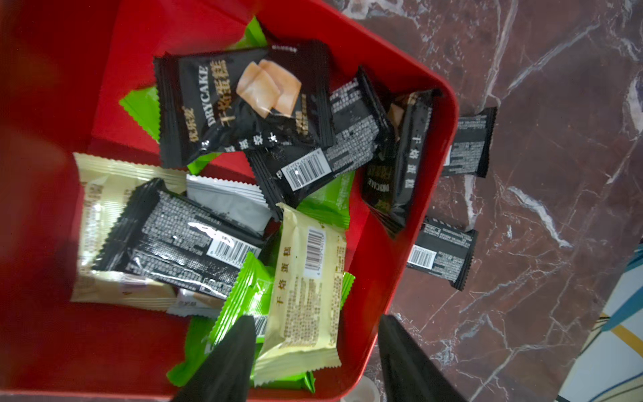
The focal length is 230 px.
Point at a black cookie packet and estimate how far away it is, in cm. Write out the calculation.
Pixel: (440, 256)
Edge pixels: (435, 275), (450, 226)
Size in pixels = sqrt((450 - 435)**2 + (275 - 226)**2) = 51 px
Physical size ~ 4.2 cm
Depth = focal length * physical size / size in pixels = 230 * 4.2 / 51 = 18.9 cm
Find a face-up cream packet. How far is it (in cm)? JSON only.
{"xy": [300, 344], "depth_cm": 11.9}
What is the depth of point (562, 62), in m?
0.21
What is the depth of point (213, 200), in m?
0.14
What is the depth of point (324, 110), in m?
0.12
